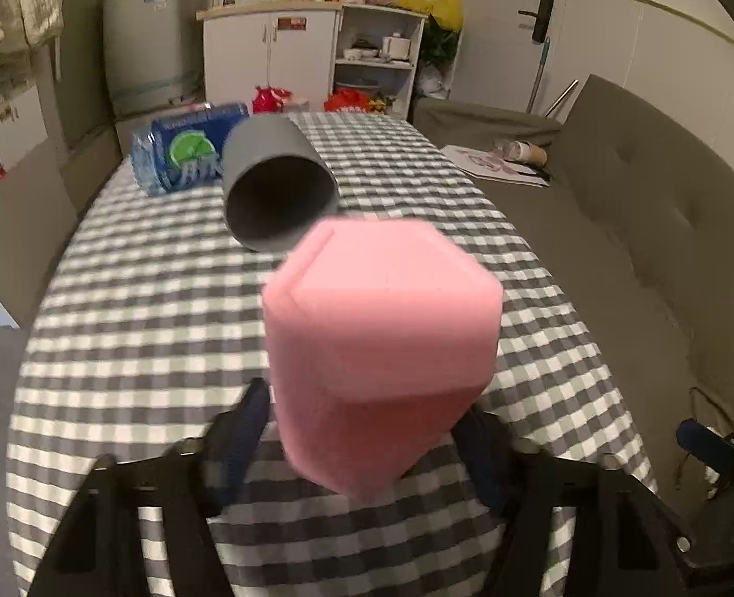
From where the camera is, is point 603,183 the more distant one compared to point 348,536? -> yes
What's the z-distance of point 437,519 from the camera? Use centimetres. -> 11 cm
Tell me how far into the scene point 440,167 sits, measured from the camera. Use centimetres. -> 32 cm
I'd like the distance from the camera to point 325,498. Use centimetres. -> 11 cm
Depth to point 546,168, please. Use centimetres. -> 95 cm
Depth of point 103,434 from the viewer? Use centimetres. -> 10 cm
